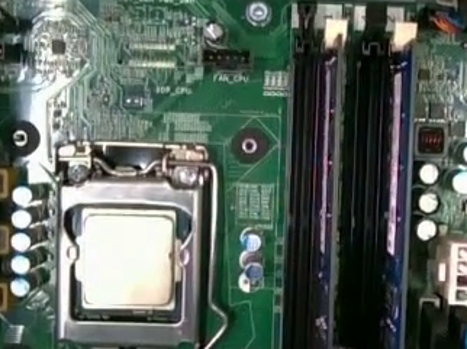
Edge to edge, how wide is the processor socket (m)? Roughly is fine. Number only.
0.03
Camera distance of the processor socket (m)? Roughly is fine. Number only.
0.19
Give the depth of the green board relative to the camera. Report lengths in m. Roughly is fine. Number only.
0.19
